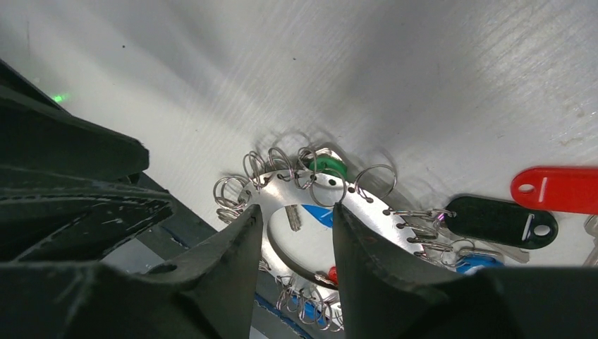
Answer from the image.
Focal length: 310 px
Question: Which way should the red key at (548, 188) slide to reach the nearer side edge of the photo, left or right?
Answer: right

Question: If the red key at (548, 188) were reflected across the gripper in the camera view, which side of the gripper would it end up on, right or left?
Answer: left

Question: Counting everything to the gripper's left as seen by the camera, is the black-tagged key at (493, 220) one of the things counted?
Answer: no

Question: Does the black-tagged key at (493, 220) appear somewhere other than right of the photo's centre?
Answer: no

